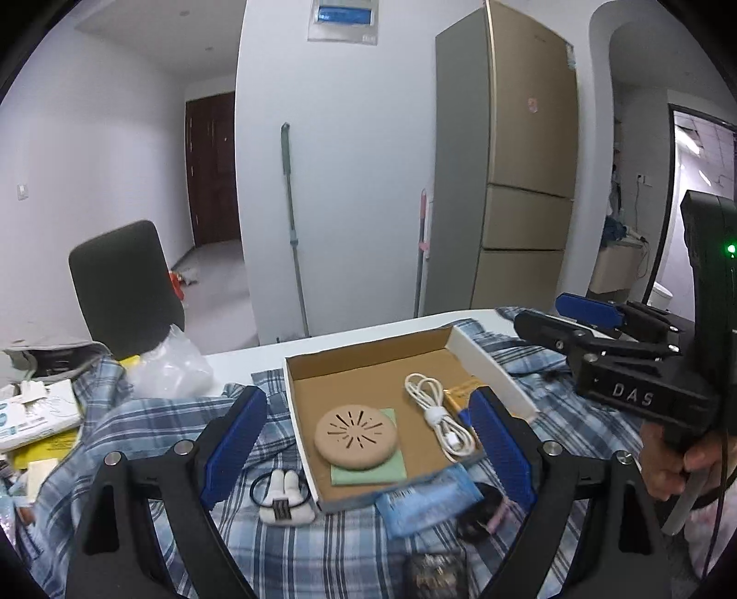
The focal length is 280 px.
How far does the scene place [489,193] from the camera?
0.90m

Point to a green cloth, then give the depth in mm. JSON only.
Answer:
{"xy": [392, 470], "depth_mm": 234}

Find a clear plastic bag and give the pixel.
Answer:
(171, 364)

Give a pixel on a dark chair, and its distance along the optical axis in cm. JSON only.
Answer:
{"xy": [125, 286], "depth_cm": 65.7}

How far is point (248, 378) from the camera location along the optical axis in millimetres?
354

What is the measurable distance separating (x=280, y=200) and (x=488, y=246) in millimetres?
908

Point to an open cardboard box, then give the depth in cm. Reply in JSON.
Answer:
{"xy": [488, 364], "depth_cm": 32.9}

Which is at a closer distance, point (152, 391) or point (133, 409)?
point (133, 409)

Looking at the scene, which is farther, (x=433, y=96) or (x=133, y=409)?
(x=433, y=96)

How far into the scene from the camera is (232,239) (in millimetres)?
3590

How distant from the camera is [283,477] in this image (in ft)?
0.68

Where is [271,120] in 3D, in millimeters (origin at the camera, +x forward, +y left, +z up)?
(985, 427, 834)

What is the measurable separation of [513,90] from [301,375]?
112.0cm

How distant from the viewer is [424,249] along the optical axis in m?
1.08

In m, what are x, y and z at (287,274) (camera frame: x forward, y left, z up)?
(1.347, 0.396, 0.180)

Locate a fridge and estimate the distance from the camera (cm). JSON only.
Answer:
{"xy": [525, 184], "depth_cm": 89.0}

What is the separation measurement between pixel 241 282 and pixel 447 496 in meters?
2.65

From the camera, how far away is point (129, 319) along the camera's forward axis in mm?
699

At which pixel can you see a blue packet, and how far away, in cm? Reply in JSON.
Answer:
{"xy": [429, 505], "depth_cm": 18.2}

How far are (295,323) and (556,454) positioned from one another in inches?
58.85

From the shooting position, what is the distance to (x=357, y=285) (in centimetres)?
147.3

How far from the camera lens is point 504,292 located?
44.04 inches

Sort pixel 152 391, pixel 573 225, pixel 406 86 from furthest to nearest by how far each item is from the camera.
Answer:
pixel 573 225, pixel 406 86, pixel 152 391
